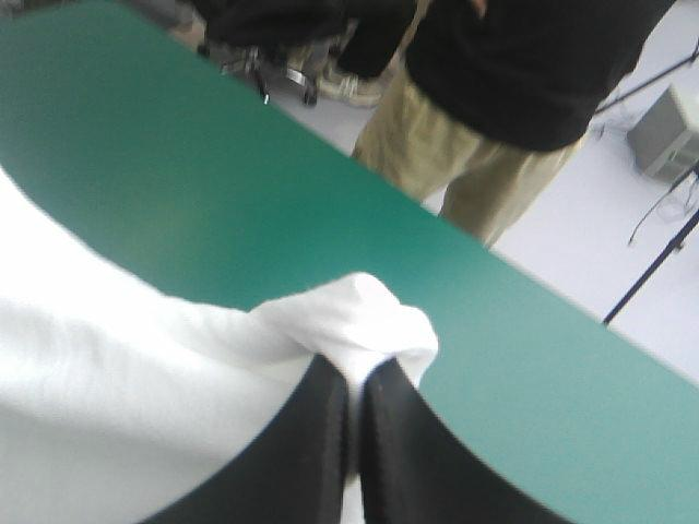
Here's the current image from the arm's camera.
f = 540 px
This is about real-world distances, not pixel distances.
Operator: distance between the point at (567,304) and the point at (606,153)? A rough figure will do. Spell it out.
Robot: two hundred three centimetres
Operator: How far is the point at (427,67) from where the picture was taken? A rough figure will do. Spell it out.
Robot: eighty-seven centimetres
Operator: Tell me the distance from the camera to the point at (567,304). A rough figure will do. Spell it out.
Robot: seventy-five centimetres
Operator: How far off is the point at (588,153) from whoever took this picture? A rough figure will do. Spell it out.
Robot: two hundred forty-eight centimetres
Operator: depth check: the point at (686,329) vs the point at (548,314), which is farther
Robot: the point at (686,329)
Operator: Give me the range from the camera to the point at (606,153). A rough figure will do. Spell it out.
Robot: two hundred fifty-one centimetres
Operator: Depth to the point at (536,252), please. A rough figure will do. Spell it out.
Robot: one hundred ninety-six centimetres
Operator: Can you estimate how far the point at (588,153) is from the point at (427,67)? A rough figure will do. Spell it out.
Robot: one hundred eighty-eight centimetres
